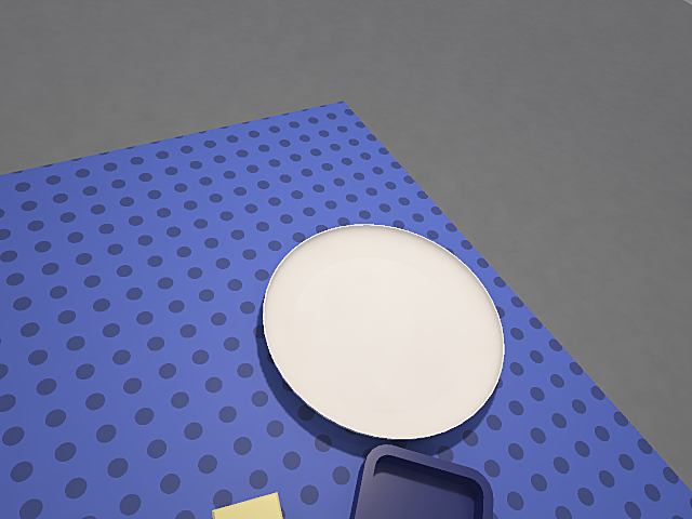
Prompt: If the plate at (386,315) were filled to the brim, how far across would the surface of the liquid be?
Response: 8.5 in

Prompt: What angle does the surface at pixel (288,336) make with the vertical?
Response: 70°

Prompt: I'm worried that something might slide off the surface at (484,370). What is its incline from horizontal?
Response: 32°

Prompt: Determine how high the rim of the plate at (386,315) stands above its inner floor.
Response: 0.8 in

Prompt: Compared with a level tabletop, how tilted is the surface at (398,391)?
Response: 0°

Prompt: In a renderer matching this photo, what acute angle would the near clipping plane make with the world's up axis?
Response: 51°

